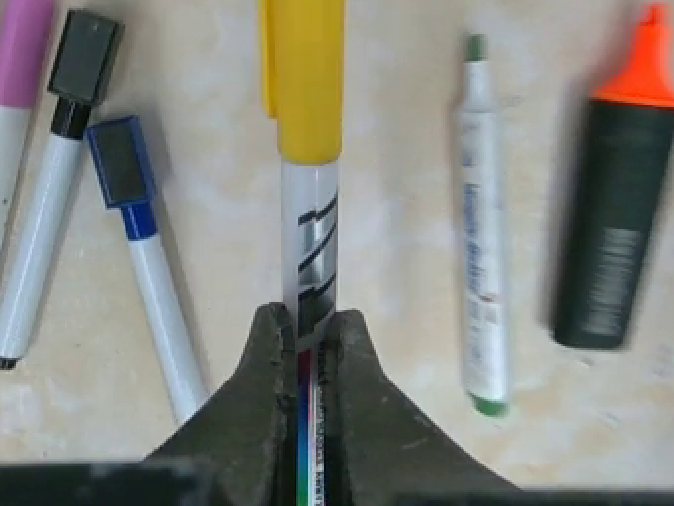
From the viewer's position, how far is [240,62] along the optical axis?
8.32 inches

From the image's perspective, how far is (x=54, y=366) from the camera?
0.231 metres

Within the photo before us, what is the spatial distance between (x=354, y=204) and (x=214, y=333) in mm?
57

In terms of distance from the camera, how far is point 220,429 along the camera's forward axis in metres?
0.089

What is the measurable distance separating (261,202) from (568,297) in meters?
0.093

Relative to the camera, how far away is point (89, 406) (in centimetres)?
23.5

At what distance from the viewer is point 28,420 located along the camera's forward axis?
0.235m

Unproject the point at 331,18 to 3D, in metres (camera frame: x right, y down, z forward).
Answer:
(-0.001, -0.033, 0.109)

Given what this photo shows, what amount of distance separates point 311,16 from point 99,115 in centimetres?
12.1

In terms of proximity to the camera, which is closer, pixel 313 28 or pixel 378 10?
pixel 313 28

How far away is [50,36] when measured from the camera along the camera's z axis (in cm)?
20.4

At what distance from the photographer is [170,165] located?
217mm

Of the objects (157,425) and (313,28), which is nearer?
(313,28)

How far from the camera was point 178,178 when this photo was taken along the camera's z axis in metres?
0.218

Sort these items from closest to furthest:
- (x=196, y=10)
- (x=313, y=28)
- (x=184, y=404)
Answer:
(x=313, y=28) < (x=196, y=10) < (x=184, y=404)

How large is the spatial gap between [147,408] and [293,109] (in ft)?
0.485

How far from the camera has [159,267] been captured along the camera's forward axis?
218 millimetres

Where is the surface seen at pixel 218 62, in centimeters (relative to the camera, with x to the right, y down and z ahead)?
(-3.3, -5.3, 21.1)

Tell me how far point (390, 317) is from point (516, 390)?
4.8 cm

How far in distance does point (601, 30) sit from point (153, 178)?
133mm

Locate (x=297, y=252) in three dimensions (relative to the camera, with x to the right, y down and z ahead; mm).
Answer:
(-7, 0, 130)

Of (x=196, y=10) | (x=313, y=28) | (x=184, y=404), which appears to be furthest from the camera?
(x=184, y=404)

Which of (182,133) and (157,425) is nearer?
(182,133)
